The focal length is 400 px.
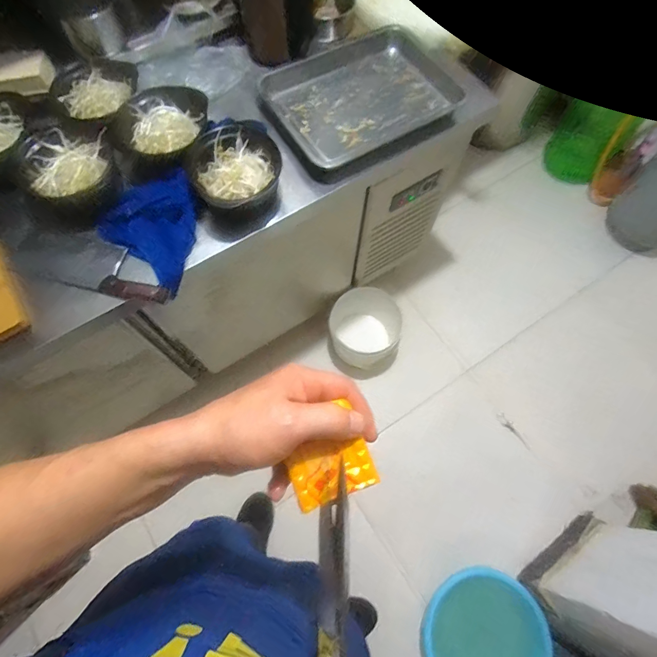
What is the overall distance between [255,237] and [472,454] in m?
1.06

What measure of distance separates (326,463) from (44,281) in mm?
687

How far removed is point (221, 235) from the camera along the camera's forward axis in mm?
763

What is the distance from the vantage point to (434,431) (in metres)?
1.43

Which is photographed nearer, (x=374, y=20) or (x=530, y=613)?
(x=374, y=20)

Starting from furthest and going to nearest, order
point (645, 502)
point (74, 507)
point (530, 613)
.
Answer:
1. point (645, 502)
2. point (530, 613)
3. point (74, 507)

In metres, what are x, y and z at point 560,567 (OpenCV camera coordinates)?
(0.647, 0.667, 1.119)

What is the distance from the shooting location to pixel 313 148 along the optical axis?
821 mm

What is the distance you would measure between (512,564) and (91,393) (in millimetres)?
1287

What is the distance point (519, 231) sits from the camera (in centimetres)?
166.9

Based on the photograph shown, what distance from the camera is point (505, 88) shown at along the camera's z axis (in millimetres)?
1486

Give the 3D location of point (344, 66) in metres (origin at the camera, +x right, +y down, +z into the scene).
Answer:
(0.036, -0.604, 0.924)

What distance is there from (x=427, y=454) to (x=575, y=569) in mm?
502

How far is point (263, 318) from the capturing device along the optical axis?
1162mm

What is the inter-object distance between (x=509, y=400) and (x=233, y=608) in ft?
4.07

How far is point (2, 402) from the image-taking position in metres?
0.75

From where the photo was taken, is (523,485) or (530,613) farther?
(523,485)

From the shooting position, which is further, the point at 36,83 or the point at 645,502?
the point at 645,502

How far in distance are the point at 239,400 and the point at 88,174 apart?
668 mm

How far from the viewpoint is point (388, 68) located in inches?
36.81

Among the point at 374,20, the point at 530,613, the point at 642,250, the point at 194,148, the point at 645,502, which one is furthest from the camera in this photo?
the point at 642,250

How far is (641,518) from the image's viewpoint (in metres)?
1.26

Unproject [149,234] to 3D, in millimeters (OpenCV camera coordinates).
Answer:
(-325, -171, 728)
